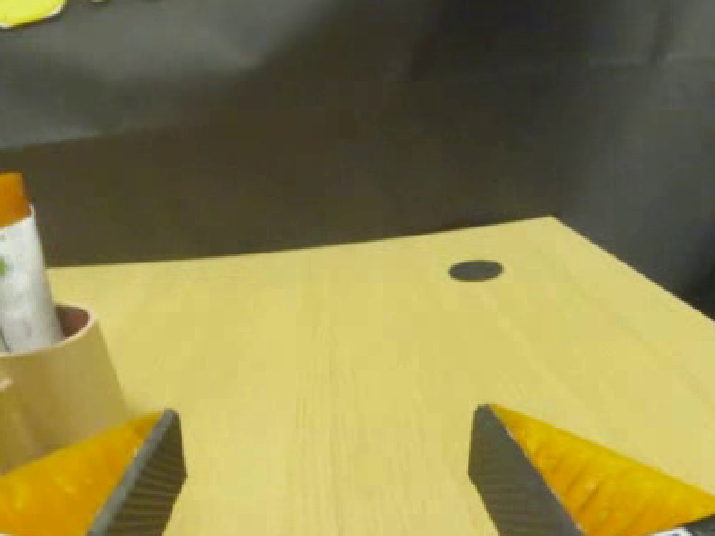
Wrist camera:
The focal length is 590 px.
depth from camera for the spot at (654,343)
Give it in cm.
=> 39 cm
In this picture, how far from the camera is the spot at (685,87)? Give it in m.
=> 0.58 m
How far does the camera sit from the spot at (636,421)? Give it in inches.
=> 12 in
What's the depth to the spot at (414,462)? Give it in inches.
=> 12 in
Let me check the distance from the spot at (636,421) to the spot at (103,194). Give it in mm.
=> 629 mm
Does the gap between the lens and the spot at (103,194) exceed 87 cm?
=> no
